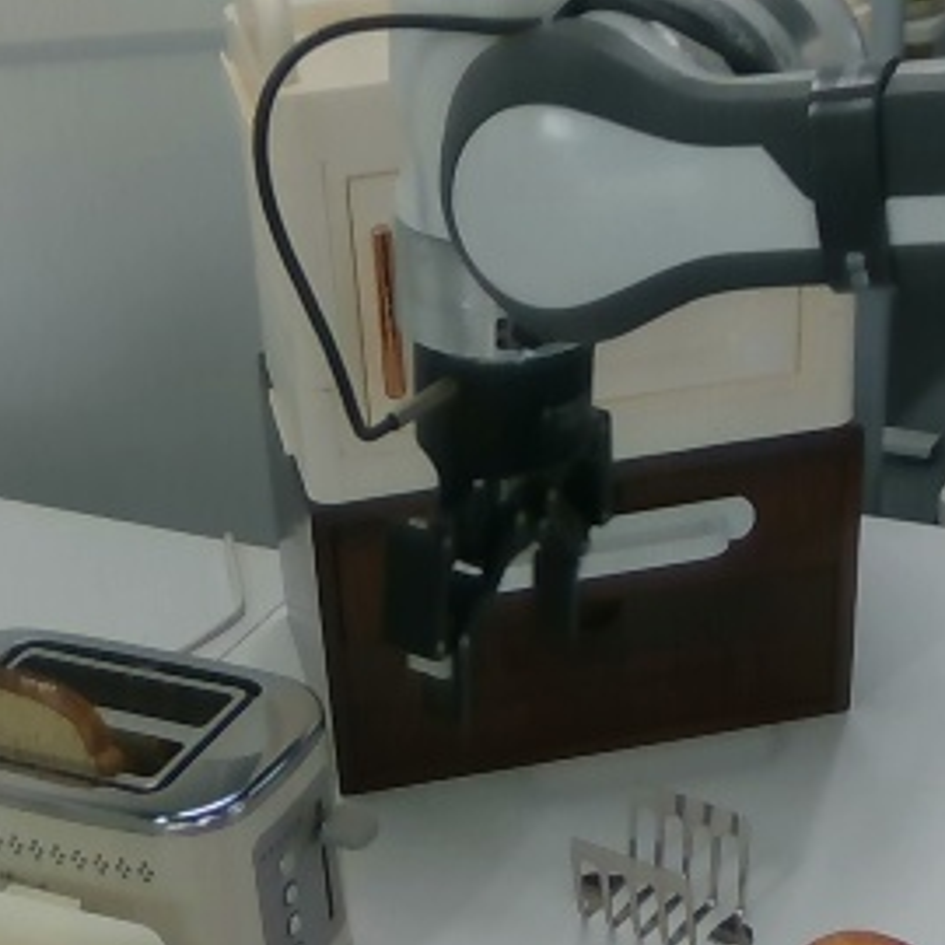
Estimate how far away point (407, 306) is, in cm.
85.0
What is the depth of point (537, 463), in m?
0.870
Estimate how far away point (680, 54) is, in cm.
68.5
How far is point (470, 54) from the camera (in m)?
0.771
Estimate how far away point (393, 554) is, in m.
0.877
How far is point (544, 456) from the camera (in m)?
0.870
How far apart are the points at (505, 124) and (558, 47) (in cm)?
2.9
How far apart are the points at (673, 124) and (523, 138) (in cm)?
4.8
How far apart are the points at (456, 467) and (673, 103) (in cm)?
24.3
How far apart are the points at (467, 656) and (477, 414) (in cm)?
11.0
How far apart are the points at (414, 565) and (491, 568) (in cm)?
4.0
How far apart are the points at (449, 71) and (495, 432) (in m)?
0.148
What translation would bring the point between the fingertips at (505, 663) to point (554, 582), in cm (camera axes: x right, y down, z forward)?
2.4, -3.8, 1.6
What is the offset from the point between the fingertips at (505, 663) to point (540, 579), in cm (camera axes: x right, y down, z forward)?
1.8, -3.9, 2.0
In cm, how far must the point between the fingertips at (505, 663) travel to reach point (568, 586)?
4.8
